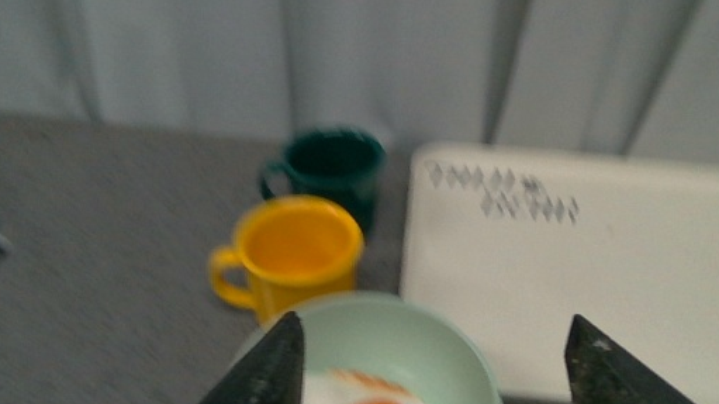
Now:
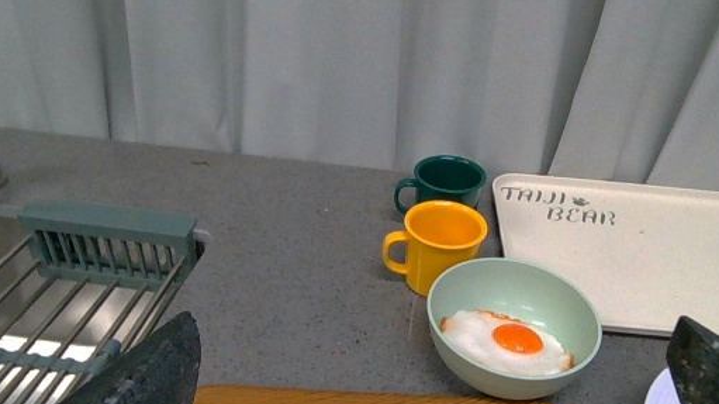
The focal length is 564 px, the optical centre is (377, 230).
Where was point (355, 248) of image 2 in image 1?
[202, 260]
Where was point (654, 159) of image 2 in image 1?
[639, 120]
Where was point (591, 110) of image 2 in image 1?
[545, 58]
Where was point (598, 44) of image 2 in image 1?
out of view
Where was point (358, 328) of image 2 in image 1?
[162, 397]
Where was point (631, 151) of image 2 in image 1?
[607, 109]
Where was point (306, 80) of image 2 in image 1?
[157, 22]
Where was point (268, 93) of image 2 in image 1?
[113, 41]
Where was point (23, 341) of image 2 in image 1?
out of view
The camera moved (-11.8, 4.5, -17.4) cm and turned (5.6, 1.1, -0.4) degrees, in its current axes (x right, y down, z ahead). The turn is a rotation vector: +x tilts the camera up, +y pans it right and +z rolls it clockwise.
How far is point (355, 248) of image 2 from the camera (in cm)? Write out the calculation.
Match in image 1: (202, 260)
Lens distortion: small
With the camera's turn undone = (202, 260) rotated by (-5.6, -1.1, 0.4) degrees = (188, 315)
Disparity in x = 188 - 355 = -167 px
Pixels from centre = 188 - 377 = -189 px
Depth = (focal length · move right - pixels from centre · move ahead) / disparity = (564 · (-11.8) - (-189) · (-17.4)) / (-167) = (-6655.2 - 3288.6) / (-167) = -9943.8 / (-167) = 59.5 cm
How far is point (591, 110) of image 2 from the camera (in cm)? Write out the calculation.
Match in image 1: (545, 58)
Lens distortion: small
With the camera's turn undone = (545, 58) rotated by (-5.6, -1.1, 0.4) degrees = (530, 119)
Disparity in x = 530 - 591 = -61 px
Pixels from centre = 530 - 377 = 153 px
Depth = (focal length · move right - pixels from centre · move ahead) / disparity = (564 · (-11.8) - 153 · (-17.4)) / (-61) = (-6655.2 - (-2662.2)) / (-61) = -3993 / (-61) = 65.5 cm
